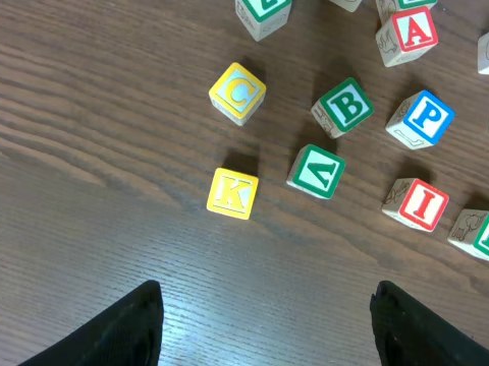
Input: Measuring sideways from the green-faced cube at (318, 167), which edge of the frame, right or left, could a ruler reach only in the longest distance?
Output: Left
Input: Is the list [the red-faced cube at (416, 202), the green-faced cube at (318, 167)] already sorted by image x from largest to smallest, with x growing rightward?
Output: Yes
Input: Sweeping across the picture rightward, which of the yellow cube at (234, 186) or the red-faced cube at (416, 202) gets touched first?
Output: The yellow cube
